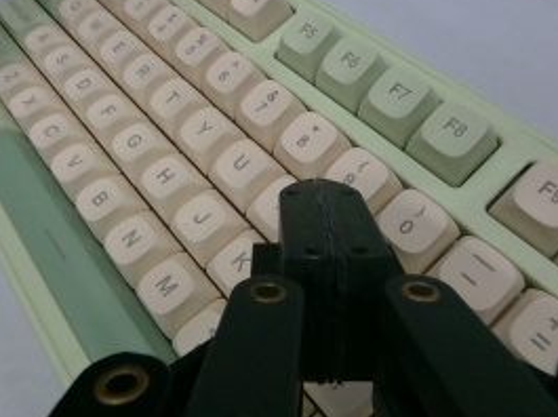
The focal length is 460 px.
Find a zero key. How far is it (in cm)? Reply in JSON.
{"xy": [413, 226], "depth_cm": 11.3}
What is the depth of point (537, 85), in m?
0.168
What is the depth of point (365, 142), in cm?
13.3
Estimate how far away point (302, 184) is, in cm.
10.2
